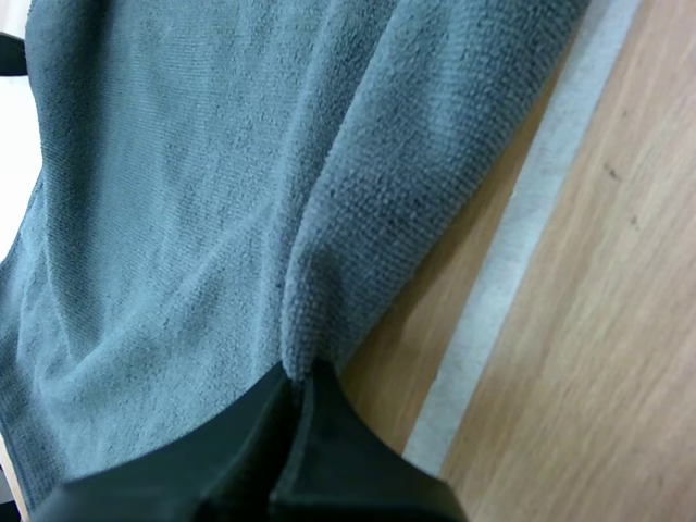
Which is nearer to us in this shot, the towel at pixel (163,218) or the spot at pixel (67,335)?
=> The closer one is the towel at pixel (163,218).
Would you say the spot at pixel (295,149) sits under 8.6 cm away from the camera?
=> No
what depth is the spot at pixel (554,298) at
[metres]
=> The depth is 0.107 m.
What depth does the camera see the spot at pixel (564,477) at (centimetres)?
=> Roughly 10.1 cm.
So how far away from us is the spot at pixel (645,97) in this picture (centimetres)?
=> About 10.0 cm.
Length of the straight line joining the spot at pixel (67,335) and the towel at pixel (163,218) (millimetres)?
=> ~103 mm
